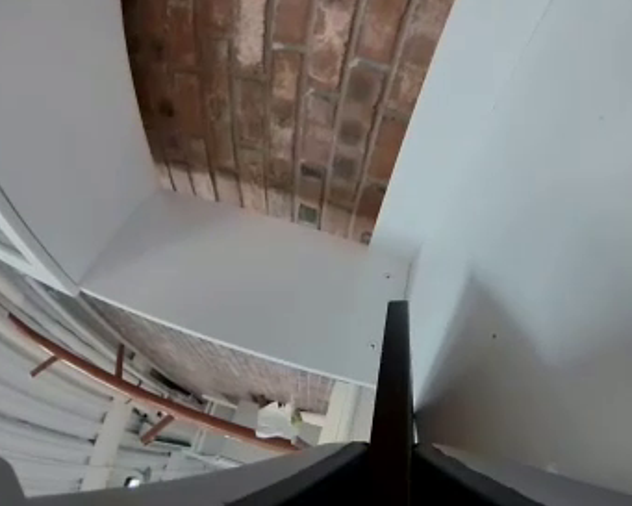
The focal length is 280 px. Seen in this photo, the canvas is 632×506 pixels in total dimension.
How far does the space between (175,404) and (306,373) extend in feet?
2.984

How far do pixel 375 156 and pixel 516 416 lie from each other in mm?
426

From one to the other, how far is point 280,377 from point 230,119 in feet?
4.726

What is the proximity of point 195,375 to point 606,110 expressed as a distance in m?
2.761

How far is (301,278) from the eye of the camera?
437 mm

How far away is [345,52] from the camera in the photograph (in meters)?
0.355

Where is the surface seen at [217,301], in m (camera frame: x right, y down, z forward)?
(-0.141, 0.065, 0.404)

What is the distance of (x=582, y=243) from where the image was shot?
0.087 meters

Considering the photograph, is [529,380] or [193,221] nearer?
[529,380]

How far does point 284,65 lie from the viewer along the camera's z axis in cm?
39.6

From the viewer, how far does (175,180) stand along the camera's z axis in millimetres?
639

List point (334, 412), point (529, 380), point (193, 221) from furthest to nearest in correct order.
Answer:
1. point (334, 412)
2. point (193, 221)
3. point (529, 380)

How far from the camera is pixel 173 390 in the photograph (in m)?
2.960

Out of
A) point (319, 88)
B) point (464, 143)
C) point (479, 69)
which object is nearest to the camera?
point (479, 69)

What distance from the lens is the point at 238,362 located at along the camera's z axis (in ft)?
5.192

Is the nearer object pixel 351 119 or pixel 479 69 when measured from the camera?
pixel 479 69

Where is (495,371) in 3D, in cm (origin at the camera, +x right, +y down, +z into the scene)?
(9.4, 6.2, 12.0)

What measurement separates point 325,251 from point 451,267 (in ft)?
0.835

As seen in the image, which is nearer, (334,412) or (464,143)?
(464,143)

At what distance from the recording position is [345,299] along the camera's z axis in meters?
0.417

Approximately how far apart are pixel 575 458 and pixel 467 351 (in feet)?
0.373

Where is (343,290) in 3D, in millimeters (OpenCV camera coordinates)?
(41, 56, 428)

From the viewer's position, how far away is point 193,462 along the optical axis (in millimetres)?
3294
